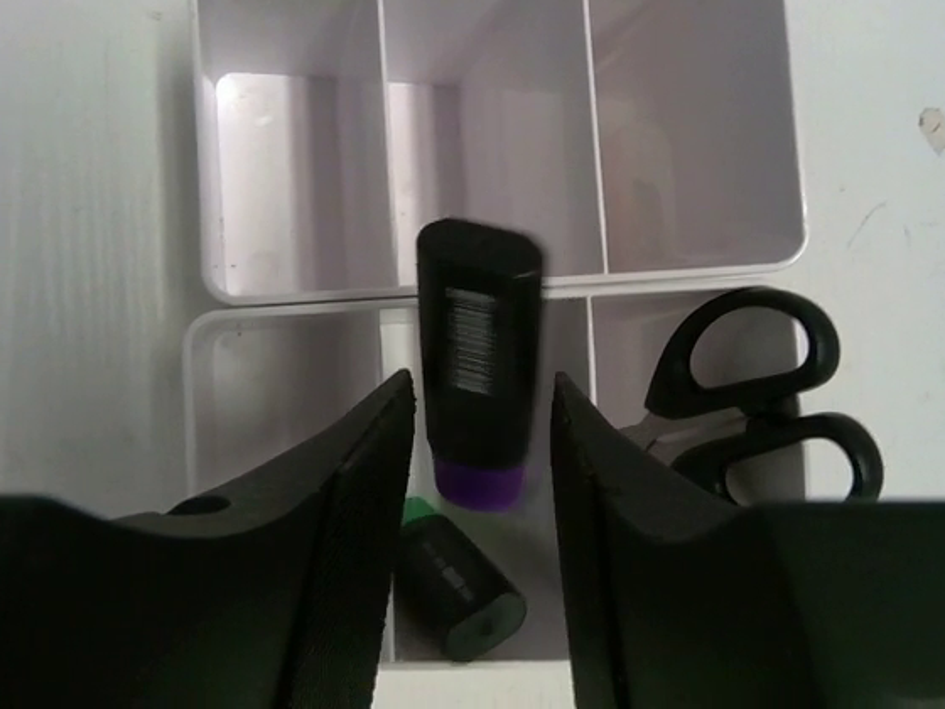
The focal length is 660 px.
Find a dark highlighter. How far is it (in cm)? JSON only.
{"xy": [480, 270], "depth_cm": 11.1}
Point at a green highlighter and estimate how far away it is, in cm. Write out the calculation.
Pixel: (449, 586)
Opposite edges: (410, 613), (478, 550)
Span in pixels = sqrt((478 - 410)^2 + (613 - 550)^2) = 93 px
Actual span ≈ 2.3 cm
Distance = focal length * actual span / span in pixels = 660 * 2.3 / 93 = 16.3 cm
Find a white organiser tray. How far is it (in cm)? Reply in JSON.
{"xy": [577, 88], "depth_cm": 17.3}
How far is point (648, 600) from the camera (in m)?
0.052
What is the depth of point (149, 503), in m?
0.231
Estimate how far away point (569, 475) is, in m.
0.102
